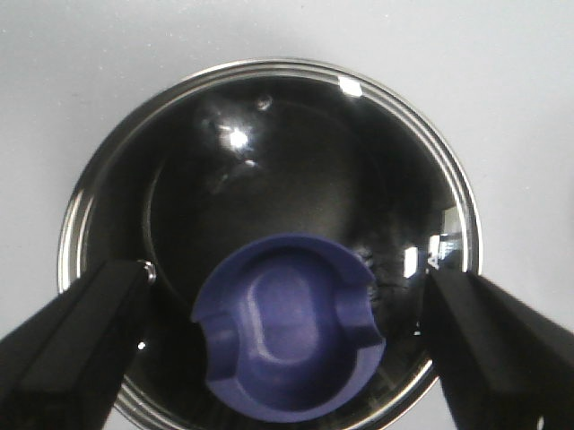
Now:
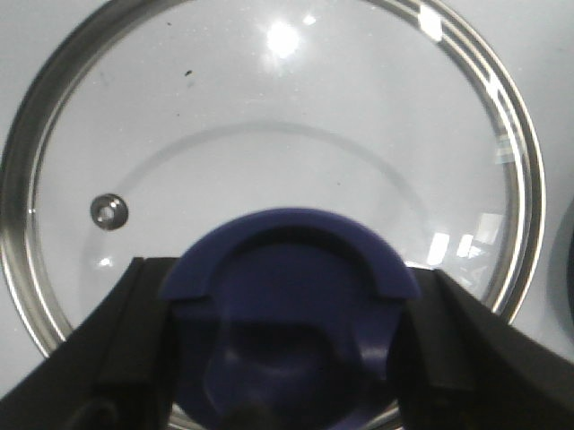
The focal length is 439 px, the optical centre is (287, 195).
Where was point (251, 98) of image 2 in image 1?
out of view
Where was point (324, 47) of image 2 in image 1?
out of view
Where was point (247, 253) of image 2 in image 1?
moved
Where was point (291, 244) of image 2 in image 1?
moved
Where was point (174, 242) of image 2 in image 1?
out of view
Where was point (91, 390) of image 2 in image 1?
on the gripper
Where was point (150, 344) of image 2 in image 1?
on the gripper
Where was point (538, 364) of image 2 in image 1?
on the gripper
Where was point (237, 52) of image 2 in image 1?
out of view
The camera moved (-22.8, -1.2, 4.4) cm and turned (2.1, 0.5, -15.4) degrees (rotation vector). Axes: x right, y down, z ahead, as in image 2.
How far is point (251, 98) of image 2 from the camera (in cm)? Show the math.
Match in image 1: out of view, so can't triangulate
Depth by eye ≈ 19.7 cm
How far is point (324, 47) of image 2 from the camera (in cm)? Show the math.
Match in image 1: out of view, so can't triangulate
Depth by eye ≈ 19.6 cm
